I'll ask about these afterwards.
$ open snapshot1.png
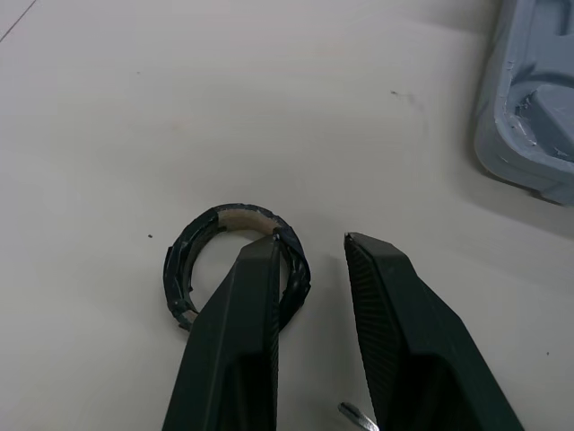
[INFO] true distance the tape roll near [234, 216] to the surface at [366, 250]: 1.7 inches.
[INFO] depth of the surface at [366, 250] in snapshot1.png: 3.1 inches.
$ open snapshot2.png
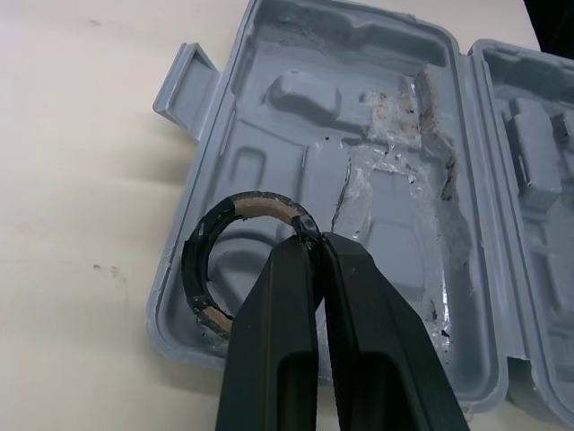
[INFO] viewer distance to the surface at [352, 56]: 7.8 inches.
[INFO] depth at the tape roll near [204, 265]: 4.1 inches.
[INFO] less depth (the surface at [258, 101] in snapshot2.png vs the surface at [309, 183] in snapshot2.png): The surface at [309, 183] in snapshot2.png.
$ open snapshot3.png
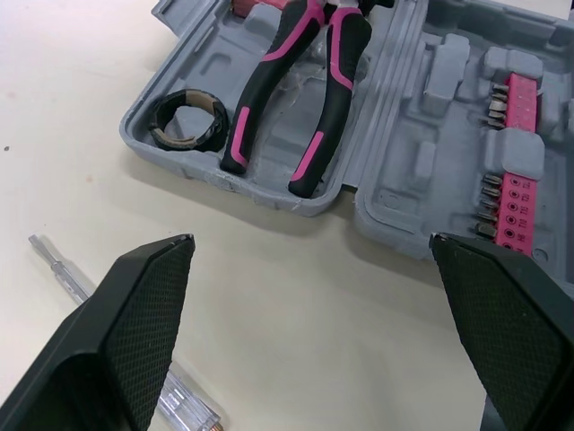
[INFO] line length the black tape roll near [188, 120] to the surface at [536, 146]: 7.6 inches.
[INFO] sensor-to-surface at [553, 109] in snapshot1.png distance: 4.4 inches.
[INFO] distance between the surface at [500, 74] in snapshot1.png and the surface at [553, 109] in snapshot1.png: 0.8 inches.
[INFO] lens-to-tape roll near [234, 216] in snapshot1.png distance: 4.1 inches.
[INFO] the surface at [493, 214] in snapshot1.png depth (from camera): 4.6 inches.
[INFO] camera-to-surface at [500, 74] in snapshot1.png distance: 4.4 inches.
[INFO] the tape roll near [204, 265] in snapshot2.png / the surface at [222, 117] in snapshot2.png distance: 2.8 inches.
